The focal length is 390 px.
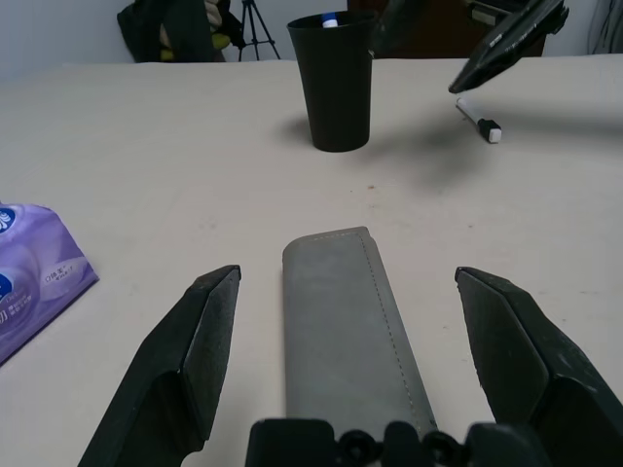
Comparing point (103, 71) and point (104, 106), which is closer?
point (104, 106)

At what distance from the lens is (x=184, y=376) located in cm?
7.5

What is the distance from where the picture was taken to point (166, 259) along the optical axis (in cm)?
28.0

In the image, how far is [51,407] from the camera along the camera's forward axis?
0.630ft

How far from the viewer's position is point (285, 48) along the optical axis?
90.42 inches

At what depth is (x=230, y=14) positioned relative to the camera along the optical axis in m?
1.809

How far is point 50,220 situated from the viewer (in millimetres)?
232

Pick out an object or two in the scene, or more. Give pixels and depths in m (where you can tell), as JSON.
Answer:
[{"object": "grey glasses case", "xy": [350, 326]}, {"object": "black cup", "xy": [334, 82], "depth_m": 0.337}]

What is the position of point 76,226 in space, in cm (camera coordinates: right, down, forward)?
(-20.7, -0.9, 33.2)

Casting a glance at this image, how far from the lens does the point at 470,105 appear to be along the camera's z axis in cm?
42.8

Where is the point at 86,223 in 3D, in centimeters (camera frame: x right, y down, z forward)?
(-19.9, -1.2, 33.3)

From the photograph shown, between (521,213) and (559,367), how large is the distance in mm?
228

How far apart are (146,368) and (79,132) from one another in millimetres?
571

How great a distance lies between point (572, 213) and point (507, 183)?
0.180 ft

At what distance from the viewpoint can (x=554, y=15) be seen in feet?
0.761

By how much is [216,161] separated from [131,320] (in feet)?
0.700

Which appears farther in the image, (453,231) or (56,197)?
(56,197)

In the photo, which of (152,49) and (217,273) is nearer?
(217,273)
